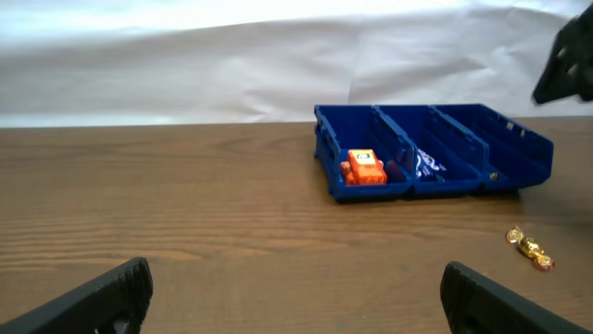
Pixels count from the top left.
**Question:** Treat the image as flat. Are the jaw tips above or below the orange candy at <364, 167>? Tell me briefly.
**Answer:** In the image, the jaw tips are below the orange candy at <364, 167>.

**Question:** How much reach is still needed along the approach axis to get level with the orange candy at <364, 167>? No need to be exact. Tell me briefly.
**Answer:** I'd say 11 inches.

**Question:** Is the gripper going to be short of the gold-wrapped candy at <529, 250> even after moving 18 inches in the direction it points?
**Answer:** Nope.

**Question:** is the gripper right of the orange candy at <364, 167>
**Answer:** Nope.

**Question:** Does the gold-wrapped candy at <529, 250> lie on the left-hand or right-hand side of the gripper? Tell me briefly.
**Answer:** Right, that's it.

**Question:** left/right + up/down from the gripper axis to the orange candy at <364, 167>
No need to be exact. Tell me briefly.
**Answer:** Move the gripper 3 inches right and 4 inches down.

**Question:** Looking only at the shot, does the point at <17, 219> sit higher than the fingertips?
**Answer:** Yep.

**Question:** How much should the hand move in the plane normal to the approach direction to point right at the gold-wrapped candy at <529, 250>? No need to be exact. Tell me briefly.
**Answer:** Move the gripper 10 inches right and 6 inches down.

